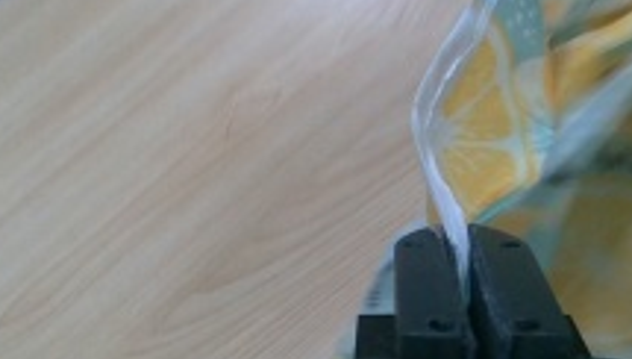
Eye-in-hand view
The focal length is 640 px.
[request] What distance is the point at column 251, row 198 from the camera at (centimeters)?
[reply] around 27.7 centimeters
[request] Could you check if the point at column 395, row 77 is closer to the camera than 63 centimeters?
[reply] yes
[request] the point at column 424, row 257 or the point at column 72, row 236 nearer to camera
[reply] the point at column 424, row 257
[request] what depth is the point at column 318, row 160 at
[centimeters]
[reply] around 27.8 centimeters
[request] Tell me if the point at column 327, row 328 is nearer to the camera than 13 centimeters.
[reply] no
